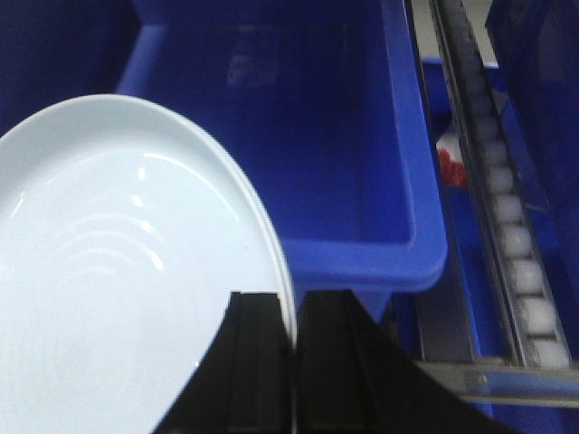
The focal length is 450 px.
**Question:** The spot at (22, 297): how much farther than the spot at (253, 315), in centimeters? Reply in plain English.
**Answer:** About 7 centimetres.

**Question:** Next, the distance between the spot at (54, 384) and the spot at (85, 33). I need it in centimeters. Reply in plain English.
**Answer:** Roughly 48 centimetres.

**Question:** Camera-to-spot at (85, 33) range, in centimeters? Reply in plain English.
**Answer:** Estimated at 52 centimetres.

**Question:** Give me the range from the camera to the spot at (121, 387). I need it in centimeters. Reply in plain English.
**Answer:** 14 centimetres or so.

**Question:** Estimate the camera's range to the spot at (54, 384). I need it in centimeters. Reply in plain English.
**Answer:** The spot at (54, 384) sits about 15 centimetres away.

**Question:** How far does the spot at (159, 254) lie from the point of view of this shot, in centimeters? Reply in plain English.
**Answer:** The depth is 15 centimetres.

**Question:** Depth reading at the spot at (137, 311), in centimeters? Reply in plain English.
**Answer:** Close to 15 centimetres.

